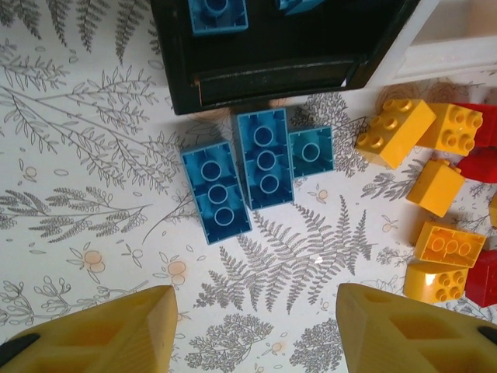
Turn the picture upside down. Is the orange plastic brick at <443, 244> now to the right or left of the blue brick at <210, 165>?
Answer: left
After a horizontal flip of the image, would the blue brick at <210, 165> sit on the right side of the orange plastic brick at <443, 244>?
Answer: yes
